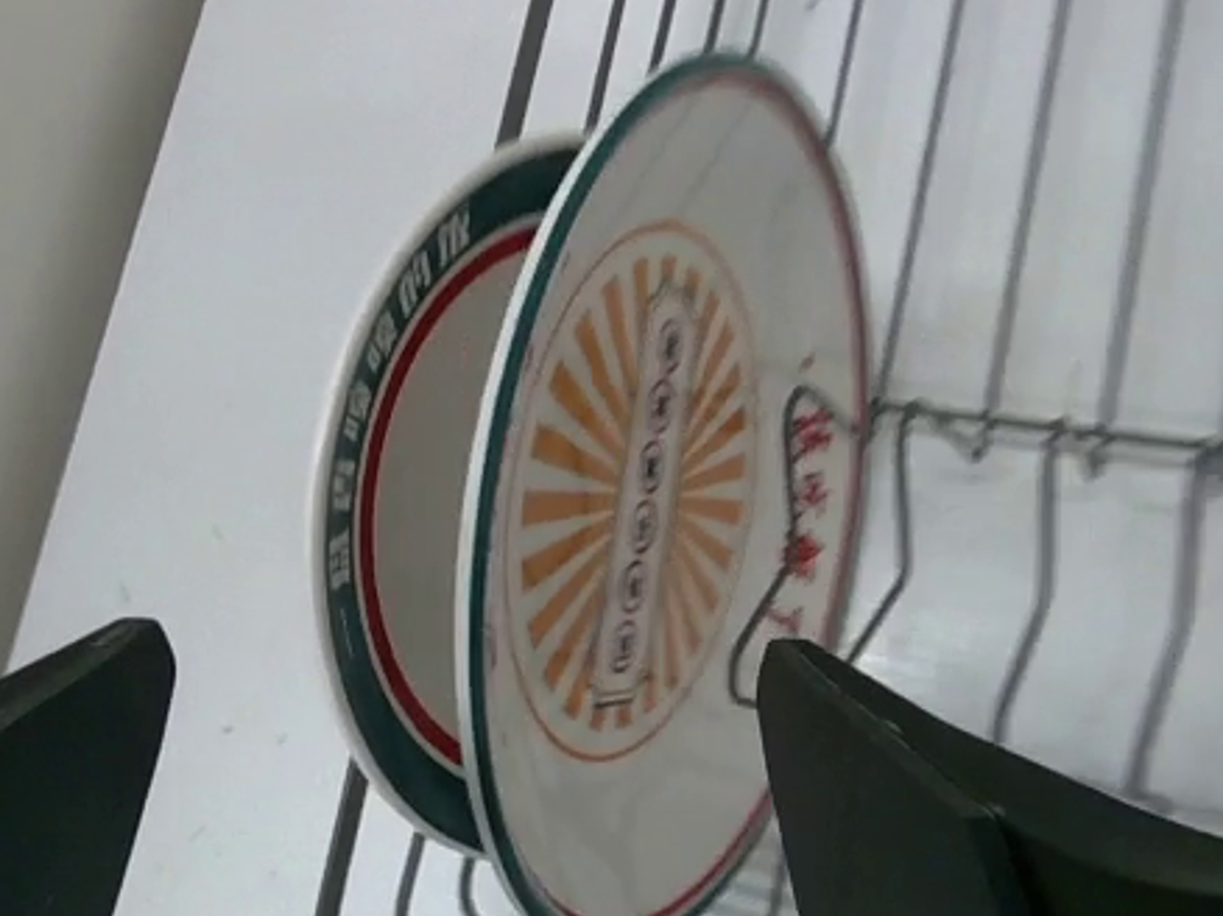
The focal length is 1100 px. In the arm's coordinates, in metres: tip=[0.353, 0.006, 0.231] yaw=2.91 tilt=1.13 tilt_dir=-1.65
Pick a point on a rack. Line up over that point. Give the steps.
Rack: at (1213, 434)
Going straight down, the gripper lands at: (624, 704)
Gap right in the picture: about 0.151 m
Gap up in the picture: about 0.082 m
Picture right, in the arm's axes = (cos(yaw), sin(yaw)) = (cos(2.91), sin(2.91)) = (-0.973, 0.230)
Picture up, in the arm's axes = (-sin(yaw), cos(yaw)) = (-0.230, -0.973)
Move = gap right * picture right + gap up * picture up = 0.151 * (-0.973, 0.230) + 0.082 * (-0.230, -0.973) = (-0.166, -0.045) m
Target = tip + move = (0.353, 0.006) + (-0.166, -0.045) = (0.187, -0.039) m
Length of the move = sqrt((-0.166)^2 + (-0.045)^2) = 0.172 m
Lined up before the move (within 0.02 m)? 0.172 >= 0.02, so no
